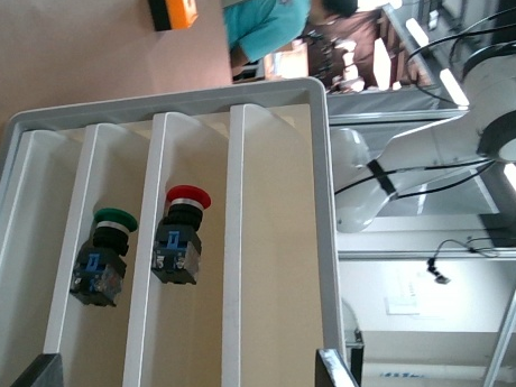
Would turning the camera left reduce the error in centring the red button at <177, 232>? -> yes
Suppose the green button at <101, 258> gets bumped rightward in the photo. Does that move it toward the centre? -> yes
Someone who gets it wrong says the green button at <101, 258> is on which side of the gripper in the camera view, left or right? -> right
